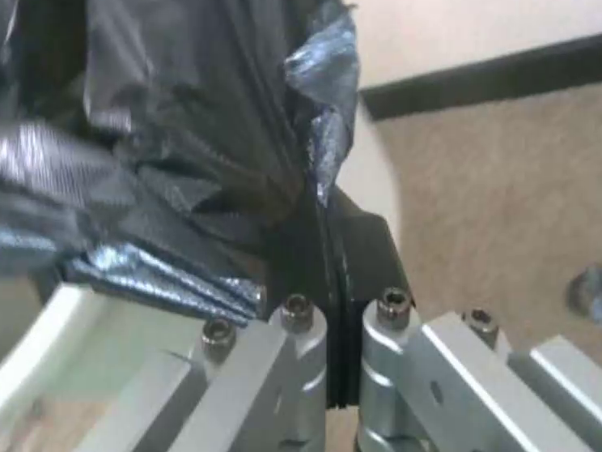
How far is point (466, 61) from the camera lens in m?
0.542

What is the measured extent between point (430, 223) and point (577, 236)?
0.530 ft

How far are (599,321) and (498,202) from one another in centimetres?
14.3

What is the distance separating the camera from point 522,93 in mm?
527

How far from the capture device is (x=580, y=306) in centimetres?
40.7

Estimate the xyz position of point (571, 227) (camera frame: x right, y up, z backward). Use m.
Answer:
(0.297, -0.001, -0.438)

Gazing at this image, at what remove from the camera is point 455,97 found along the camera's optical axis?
0.569 meters

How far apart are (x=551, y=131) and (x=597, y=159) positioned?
5.6 cm

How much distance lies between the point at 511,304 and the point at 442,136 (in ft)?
0.696

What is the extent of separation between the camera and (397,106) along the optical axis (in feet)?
2.033

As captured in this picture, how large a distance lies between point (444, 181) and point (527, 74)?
0.145m

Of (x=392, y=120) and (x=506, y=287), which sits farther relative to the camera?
(x=392, y=120)

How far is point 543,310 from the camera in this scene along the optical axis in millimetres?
421

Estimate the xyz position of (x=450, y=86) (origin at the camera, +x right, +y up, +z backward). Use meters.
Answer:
(0.214, 0.151, -0.564)

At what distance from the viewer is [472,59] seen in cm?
53.8

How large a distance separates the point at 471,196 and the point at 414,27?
0.186m

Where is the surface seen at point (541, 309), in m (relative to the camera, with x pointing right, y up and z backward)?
(0.253, -0.065, -0.423)

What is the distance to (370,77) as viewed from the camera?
60.3cm

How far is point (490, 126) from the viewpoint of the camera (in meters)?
0.535

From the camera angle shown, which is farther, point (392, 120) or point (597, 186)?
point (392, 120)
